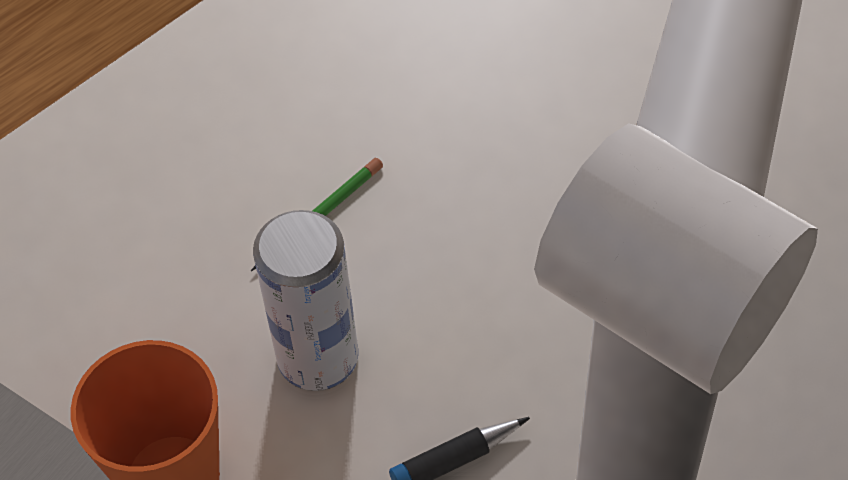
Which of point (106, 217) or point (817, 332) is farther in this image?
point (106, 217)

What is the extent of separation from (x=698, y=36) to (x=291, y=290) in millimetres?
386

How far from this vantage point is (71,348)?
41.47 inches

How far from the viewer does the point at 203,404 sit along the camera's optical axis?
0.960 metres

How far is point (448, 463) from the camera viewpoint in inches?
38.70

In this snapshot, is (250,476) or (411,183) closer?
(250,476)

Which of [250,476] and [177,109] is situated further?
[177,109]

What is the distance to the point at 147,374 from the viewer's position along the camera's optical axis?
95.8 cm

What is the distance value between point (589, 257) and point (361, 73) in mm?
662

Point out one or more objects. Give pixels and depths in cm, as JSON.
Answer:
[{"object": "can", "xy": [307, 298], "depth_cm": 93.2}, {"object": "cup", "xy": [149, 414], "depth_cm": 98.6}]

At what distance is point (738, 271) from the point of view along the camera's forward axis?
1.674 ft

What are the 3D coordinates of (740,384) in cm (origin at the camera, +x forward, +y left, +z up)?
(102.3, -20.1, -9.2)

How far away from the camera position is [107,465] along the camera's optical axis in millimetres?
895

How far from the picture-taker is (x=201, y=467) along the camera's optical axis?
930 mm

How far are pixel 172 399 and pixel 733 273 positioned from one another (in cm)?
53.6

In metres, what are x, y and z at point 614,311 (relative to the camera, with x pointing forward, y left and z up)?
(0.535, -0.063, -0.024)

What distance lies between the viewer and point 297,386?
102.6cm

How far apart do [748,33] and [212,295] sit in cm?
55.3
